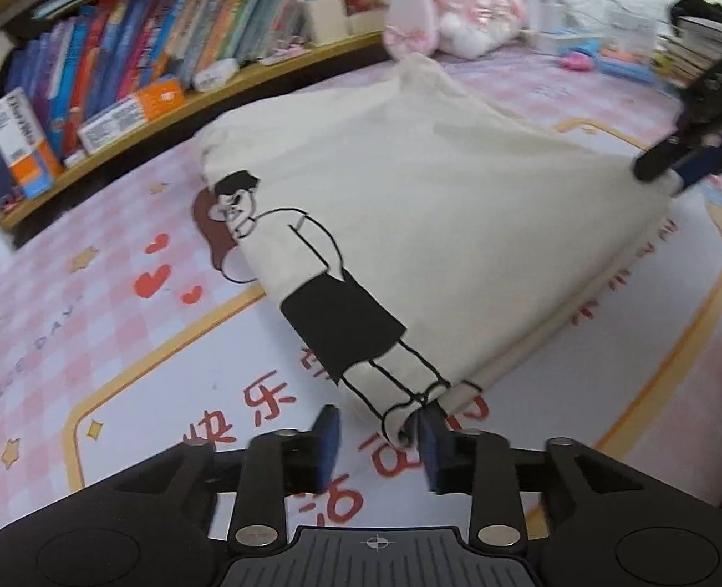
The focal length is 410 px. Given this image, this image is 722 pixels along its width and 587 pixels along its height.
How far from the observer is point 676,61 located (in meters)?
0.365

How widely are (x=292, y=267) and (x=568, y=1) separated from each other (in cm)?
58.4

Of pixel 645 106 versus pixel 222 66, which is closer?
pixel 645 106

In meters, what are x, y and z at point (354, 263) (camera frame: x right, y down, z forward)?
(-0.004, -0.018, 0.241)

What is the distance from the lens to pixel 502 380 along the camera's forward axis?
0.651ft

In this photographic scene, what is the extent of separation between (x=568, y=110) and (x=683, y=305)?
0.268m

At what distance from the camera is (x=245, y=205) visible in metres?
0.295

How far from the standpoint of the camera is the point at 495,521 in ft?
0.204

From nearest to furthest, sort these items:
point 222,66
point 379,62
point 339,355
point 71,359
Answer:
point 339,355
point 71,359
point 222,66
point 379,62

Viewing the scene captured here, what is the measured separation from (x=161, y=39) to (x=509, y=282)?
21.26 inches

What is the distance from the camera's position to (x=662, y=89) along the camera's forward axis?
0.398 metres

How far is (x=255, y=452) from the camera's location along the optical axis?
90mm

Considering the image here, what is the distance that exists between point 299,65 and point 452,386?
50.1cm

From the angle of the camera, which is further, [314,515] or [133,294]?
[133,294]

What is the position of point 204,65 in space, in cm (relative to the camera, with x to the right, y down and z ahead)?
(-22.5, -32.7, 50.0)

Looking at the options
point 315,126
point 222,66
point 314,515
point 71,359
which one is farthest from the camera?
point 222,66

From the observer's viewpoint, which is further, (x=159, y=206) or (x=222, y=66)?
(x=222, y=66)

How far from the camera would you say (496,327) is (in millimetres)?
201

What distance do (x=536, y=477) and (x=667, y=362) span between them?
16.0 cm

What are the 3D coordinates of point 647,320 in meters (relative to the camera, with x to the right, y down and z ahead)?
(0.169, 0.014, 0.202)

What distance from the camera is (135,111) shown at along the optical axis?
1.456 ft

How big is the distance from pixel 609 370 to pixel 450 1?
1.656ft

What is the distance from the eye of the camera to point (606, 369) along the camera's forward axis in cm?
18.9
